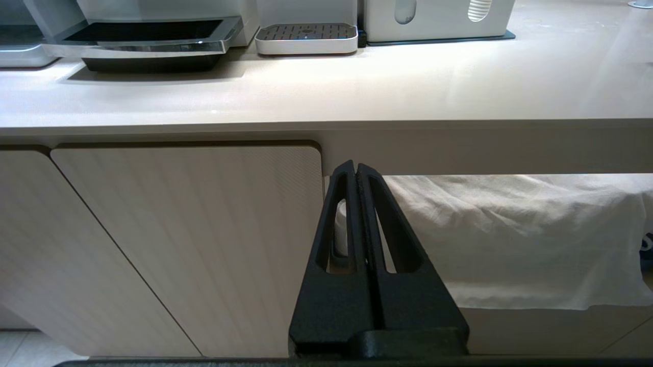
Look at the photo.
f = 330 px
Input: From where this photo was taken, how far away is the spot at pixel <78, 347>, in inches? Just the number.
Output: 41.8
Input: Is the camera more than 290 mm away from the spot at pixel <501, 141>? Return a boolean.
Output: true
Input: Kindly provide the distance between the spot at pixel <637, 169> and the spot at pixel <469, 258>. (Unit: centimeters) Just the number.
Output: 37.7
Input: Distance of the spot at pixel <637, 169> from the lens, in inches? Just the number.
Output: 19.4
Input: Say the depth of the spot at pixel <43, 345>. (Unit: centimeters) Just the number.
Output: 114.5
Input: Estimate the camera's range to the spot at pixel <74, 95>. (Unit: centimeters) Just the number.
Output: 52.3
